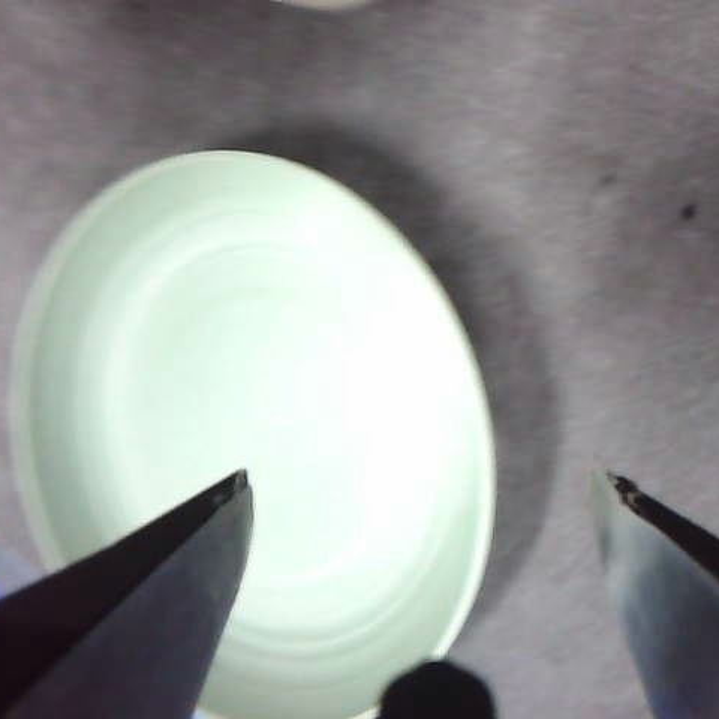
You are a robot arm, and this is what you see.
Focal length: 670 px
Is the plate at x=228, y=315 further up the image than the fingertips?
yes
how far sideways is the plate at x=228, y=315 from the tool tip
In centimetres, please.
7.3 cm left
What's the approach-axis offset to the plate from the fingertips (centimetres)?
12.5 cm
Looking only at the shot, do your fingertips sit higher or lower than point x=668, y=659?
higher
